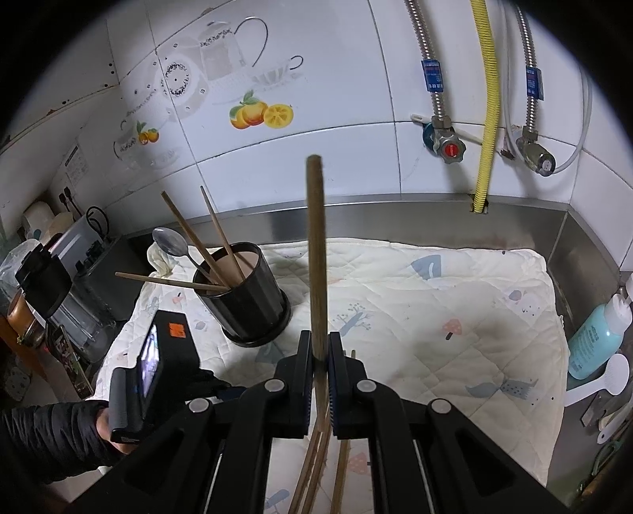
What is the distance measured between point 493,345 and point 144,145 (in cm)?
66.6

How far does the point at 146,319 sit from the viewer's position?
41.6 cm

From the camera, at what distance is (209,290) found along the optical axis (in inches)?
11.30

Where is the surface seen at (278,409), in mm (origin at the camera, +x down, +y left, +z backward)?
(45, 13, -69)

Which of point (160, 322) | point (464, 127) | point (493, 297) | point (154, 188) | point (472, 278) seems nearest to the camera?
point (160, 322)

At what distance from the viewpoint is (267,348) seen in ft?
1.06

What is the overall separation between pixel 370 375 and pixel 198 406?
236mm

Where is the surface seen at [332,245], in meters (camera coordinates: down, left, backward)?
(-0.041, -0.021, -0.383)

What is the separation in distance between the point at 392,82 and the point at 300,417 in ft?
1.10

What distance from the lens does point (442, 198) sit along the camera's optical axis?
0.30 metres

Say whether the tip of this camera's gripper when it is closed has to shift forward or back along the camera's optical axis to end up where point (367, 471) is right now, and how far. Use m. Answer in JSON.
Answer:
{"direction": "forward", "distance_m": 0.048}

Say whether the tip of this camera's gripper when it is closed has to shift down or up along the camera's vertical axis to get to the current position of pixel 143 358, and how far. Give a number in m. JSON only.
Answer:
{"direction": "down", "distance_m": 0.038}

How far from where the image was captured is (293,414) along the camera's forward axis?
0.220ft

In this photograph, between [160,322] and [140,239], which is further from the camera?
[140,239]

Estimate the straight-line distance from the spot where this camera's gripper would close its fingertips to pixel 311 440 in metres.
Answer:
0.17

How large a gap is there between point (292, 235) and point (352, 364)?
0.33 m

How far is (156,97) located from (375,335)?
52.6 cm

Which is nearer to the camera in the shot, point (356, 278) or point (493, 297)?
point (493, 297)

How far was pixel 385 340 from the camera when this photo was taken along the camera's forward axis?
0.951ft

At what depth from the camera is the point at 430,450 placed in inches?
2.00

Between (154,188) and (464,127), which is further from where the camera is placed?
(154,188)

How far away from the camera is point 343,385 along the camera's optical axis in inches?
3.14

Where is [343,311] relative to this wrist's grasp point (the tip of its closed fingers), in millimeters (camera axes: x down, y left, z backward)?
(20, -34, -211)

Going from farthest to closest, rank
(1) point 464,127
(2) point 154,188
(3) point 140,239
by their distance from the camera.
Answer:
1. (3) point 140,239
2. (2) point 154,188
3. (1) point 464,127

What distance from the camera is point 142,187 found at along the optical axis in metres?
0.42

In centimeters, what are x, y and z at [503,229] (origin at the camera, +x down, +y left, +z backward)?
(-6.7, -28.9, -29.3)

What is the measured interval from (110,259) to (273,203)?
0.40 m
